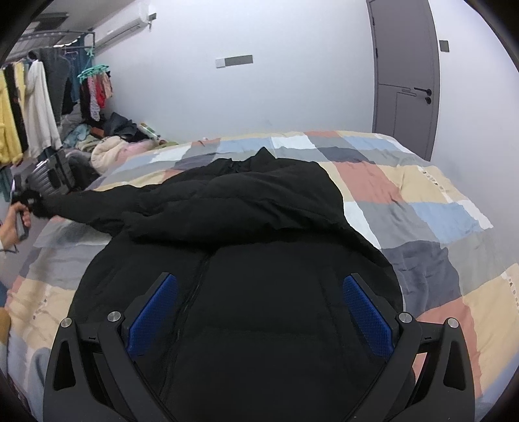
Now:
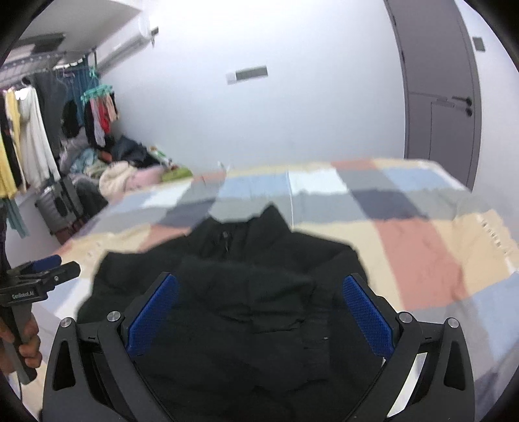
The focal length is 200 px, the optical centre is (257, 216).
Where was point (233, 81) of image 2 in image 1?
[222, 67]
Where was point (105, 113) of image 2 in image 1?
[102, 90]
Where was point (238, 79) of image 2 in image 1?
[227, 65]
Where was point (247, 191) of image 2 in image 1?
[240, 147]
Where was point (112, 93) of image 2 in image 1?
[108, 72]
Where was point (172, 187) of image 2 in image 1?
[174, 148]
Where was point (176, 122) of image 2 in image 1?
[166, 101]
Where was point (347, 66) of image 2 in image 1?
[324, 58]
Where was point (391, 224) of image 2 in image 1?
[345, 164]
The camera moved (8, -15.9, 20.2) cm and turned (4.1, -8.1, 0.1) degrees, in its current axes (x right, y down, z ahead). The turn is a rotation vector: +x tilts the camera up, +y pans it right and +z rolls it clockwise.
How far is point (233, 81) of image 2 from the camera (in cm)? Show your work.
In image 1: (222, 67)
Lens distortion: too large to triangulate
Depth by eye ≈ 137.6 cm
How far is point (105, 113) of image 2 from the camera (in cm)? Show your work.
In image 1: (102, 90)
Lens distortion: too large to triangulate
Depth by eye ≈ 117.4 cm
